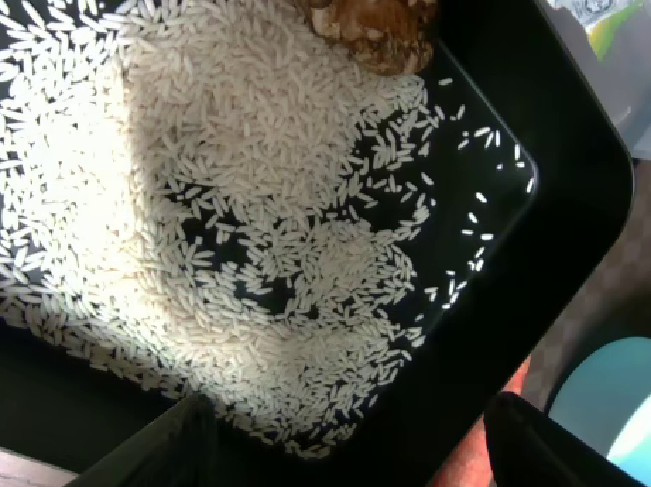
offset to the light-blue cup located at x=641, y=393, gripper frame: Right: 0.135 m, down: 0.078 m and forward: 0.091 m
